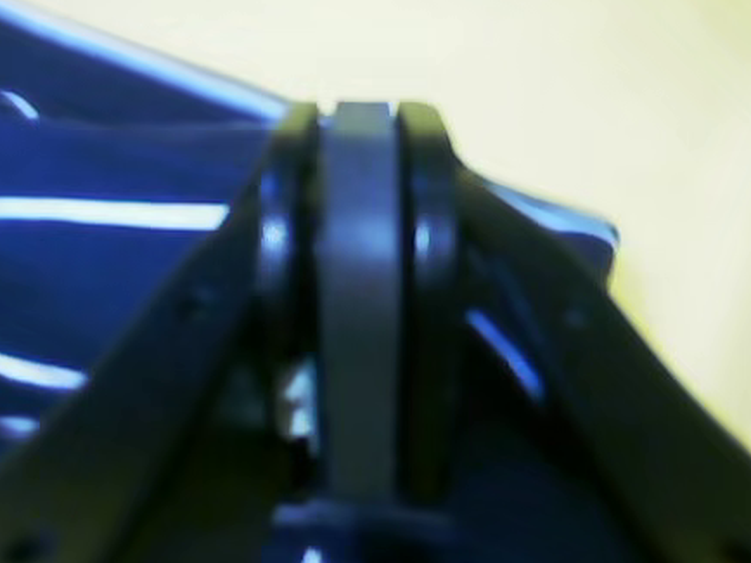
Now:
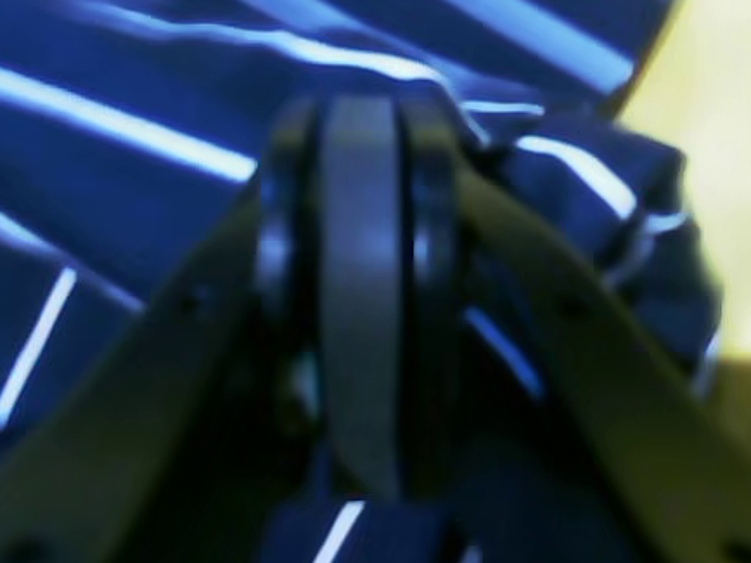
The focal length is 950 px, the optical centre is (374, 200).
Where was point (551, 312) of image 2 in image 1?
on the gripper
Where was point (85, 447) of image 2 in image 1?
on the gripper
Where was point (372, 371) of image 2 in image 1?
on the gripper
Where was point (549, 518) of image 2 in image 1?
on the gripper
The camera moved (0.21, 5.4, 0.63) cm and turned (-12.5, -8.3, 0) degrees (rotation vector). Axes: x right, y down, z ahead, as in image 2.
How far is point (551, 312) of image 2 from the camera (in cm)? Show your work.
In image 1: it moves with the camera, so can't triangulate
Estimated depth ≈ 8.3 cm
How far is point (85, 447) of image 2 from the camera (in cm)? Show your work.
In image 1: it moves with the camera, so can't triangulate
Estimated depth ≈ 6.7 cm
